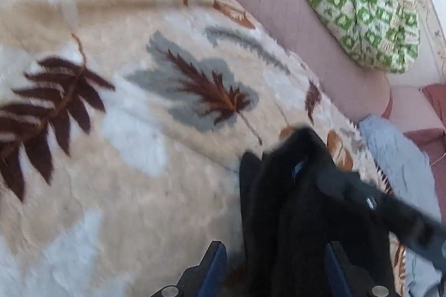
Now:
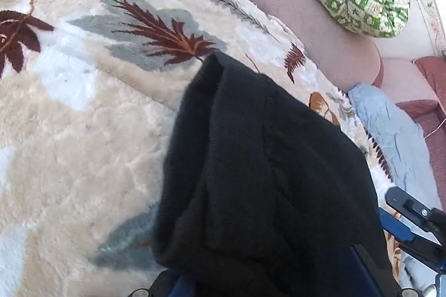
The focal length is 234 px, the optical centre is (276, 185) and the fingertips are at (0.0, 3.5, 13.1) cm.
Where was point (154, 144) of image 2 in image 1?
[218, 204]
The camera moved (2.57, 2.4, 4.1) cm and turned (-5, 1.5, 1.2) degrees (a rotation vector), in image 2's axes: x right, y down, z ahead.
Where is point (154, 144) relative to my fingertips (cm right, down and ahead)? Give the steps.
In image 1: (218, 204)
Lens distortion: too large to triangulate
Depth ≈ 12.2 cm
Right of the camera ≈ -7.1 cm
Down from the camera ≈ -2.4 cm
Offset = (right, down, depth) − fingertips = (-7.1, -2.4, 12.2) − (0.0, 3.5, 13.1) = (-7.1, -5.9, -0.9) cm
Is that point where the fingertips would close? no
